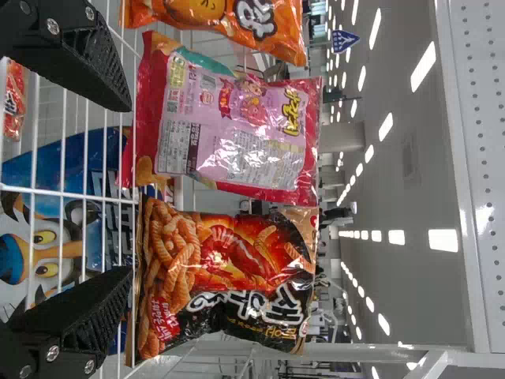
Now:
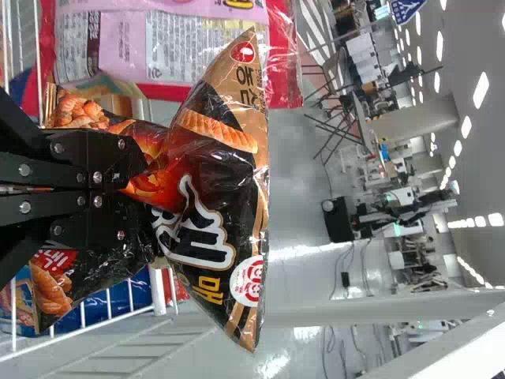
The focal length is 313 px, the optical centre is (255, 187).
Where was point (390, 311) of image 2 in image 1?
[355, 353]
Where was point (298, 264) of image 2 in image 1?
hidden
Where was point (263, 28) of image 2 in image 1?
[302, 151]
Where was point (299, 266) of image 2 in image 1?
hidden
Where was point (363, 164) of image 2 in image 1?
hidden
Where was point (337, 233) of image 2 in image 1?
hidden
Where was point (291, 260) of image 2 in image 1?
hidden
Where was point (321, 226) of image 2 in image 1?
hidden
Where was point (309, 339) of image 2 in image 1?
hidden
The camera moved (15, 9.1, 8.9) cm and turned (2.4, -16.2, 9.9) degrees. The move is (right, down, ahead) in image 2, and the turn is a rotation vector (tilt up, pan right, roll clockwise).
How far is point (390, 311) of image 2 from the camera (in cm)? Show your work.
Match in image 1: (355, 353)
Lens distortion: small
With the camera's turn undone = (355, 353) rotated by (-2.4, 16.2, -9.9) degrees = (505, 368)
Shift in x = 505 − 390 = 115 px
Pixels from centre = 505 − 255 = 250 px
Depth = (focal length × move right − pixels from centre × move ahead) ÷ shift = (313 × 15 − 250 × 8.9) ÷ 115 = (4695 − 2225) ÷ 115 = 2470 ÷ 115 = 21.5 cm
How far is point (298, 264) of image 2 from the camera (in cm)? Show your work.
Match in image 1: hidden, so can't triangulate
Estimated depth ≈ 314.0 cm
